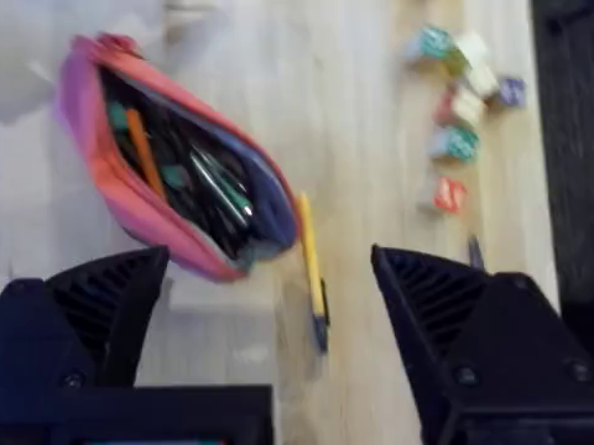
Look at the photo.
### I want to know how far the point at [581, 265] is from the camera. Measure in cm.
around 173.3cm

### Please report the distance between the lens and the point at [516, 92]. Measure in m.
around 0.475m

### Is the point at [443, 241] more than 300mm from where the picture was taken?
yes

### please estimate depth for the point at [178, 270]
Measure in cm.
around 38.1cm

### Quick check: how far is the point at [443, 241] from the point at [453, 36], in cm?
around 20.5cm

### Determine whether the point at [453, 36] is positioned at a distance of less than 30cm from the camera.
no

